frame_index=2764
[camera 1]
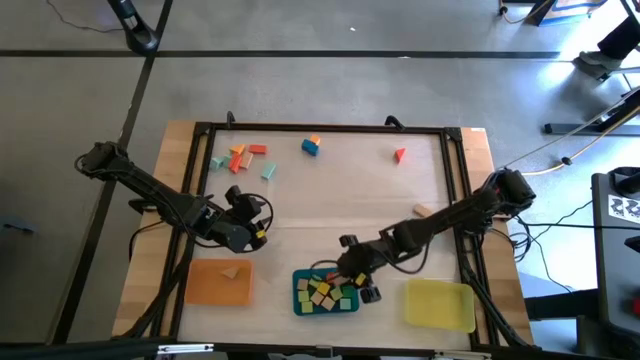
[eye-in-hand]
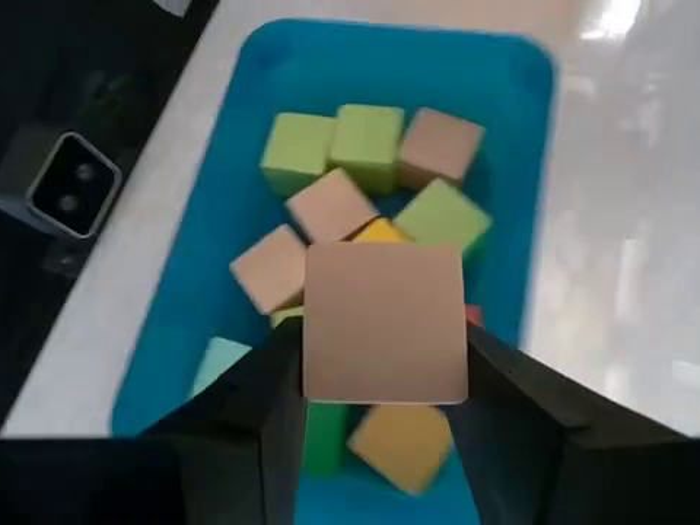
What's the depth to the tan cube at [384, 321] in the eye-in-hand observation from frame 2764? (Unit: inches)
around 3.5 inches
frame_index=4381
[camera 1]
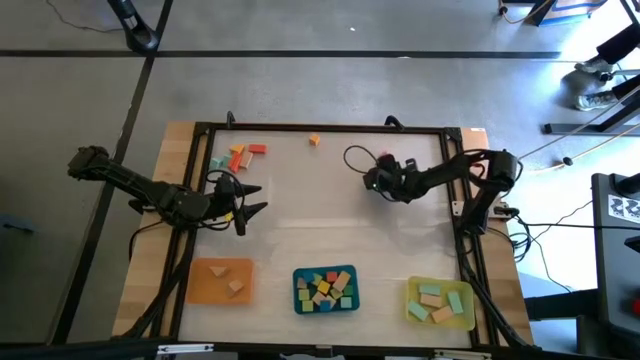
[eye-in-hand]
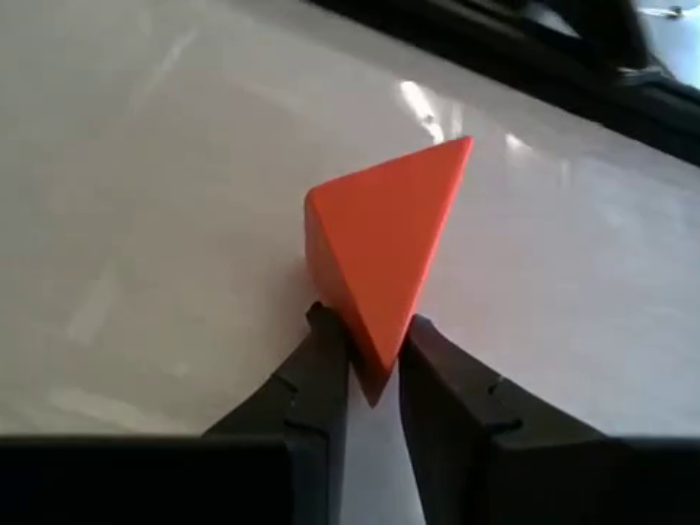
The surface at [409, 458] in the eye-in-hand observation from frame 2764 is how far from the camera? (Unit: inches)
around 6.5 inches
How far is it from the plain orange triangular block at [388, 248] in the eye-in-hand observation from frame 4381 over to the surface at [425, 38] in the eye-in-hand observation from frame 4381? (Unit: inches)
around 5.2 inches
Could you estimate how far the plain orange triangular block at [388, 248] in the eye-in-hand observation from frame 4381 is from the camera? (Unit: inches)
around 3.6 inches
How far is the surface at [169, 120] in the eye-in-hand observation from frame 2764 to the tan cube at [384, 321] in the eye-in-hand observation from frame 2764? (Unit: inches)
around 9.0 inches
